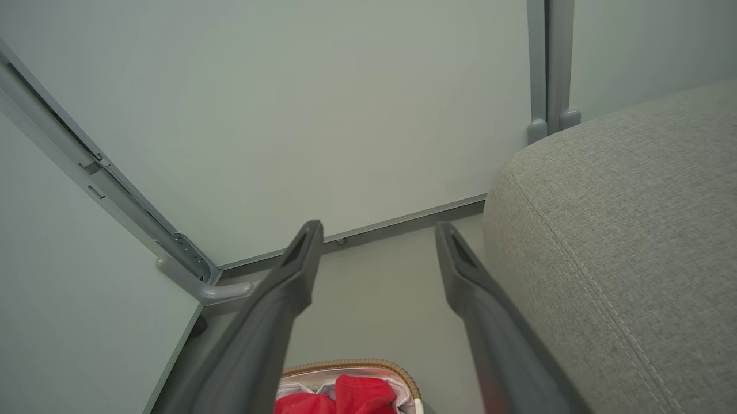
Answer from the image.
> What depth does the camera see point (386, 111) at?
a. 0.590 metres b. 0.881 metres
a.
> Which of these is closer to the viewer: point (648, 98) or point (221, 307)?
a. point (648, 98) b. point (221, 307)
a.
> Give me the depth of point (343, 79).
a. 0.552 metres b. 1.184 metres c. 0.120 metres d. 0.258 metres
a.
